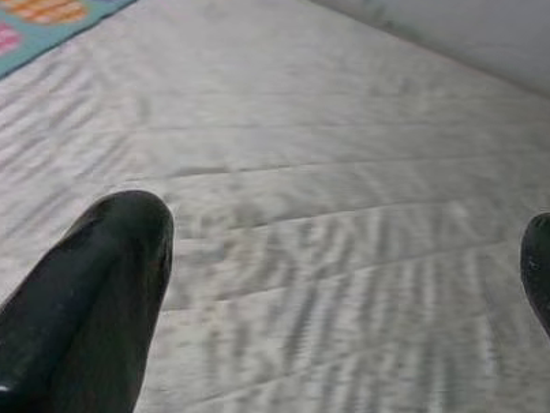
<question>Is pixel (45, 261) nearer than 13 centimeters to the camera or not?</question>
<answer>yes</answer>
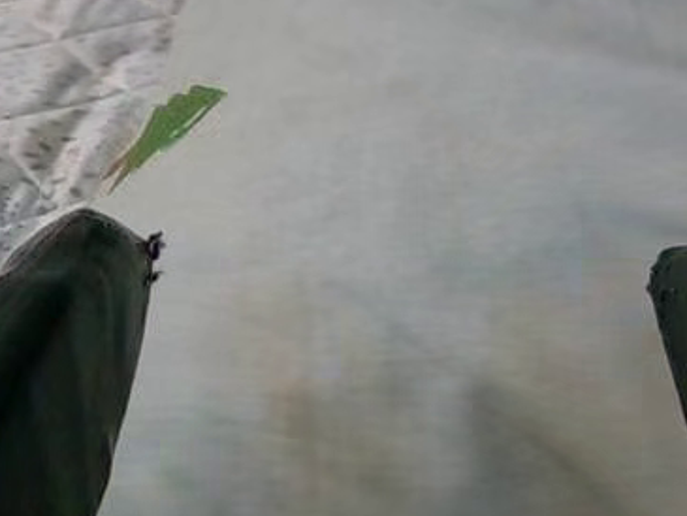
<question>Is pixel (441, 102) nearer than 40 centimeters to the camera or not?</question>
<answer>yes</answer>
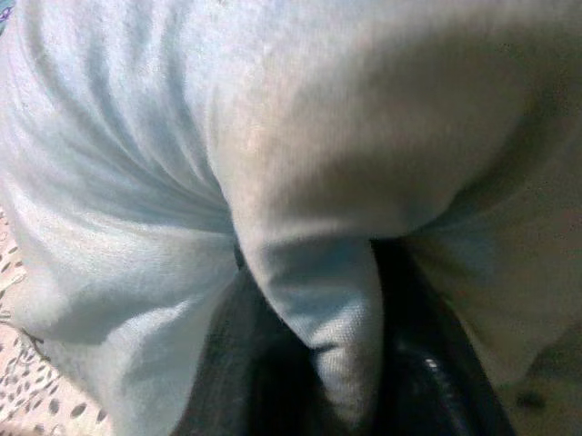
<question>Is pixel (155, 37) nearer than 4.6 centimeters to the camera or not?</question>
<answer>no</answer>
